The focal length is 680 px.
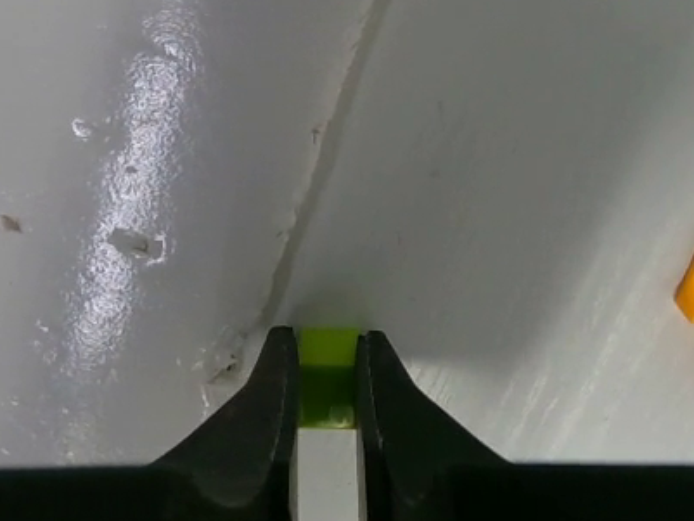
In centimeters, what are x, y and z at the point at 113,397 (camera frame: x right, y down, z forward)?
(-5.3, 3.1, 15.5)

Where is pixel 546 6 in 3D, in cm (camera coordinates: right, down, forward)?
(3.5, -4.5, 12.0)

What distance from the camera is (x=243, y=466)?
3.12 inches

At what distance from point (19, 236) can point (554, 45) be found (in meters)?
0.11

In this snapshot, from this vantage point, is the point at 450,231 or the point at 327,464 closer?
the point at 450,231

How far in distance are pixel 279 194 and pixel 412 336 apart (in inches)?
1.69

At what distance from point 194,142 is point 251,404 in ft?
0.18

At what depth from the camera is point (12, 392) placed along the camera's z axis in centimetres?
15.7

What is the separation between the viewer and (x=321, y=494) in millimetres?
168

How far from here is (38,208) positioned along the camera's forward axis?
0.14m

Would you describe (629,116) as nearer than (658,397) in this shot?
Yes

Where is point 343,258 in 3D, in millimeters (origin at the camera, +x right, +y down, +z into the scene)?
(-1, 0, 144)

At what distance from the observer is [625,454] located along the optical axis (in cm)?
15.3

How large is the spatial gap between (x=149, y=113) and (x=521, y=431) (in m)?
0.10

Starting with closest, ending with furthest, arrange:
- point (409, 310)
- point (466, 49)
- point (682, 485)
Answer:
point (682, 485) → point (466, 49) → point (409, 310)

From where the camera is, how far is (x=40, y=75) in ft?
0.42

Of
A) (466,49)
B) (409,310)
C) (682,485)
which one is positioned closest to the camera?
(682,485)

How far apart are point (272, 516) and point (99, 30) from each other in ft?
0.30

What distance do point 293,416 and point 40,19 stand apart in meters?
0.09

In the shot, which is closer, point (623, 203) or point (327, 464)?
point (623, 203)

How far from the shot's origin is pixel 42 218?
0.459 ft

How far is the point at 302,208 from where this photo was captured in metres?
0.14

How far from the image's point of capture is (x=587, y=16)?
0.12 meters
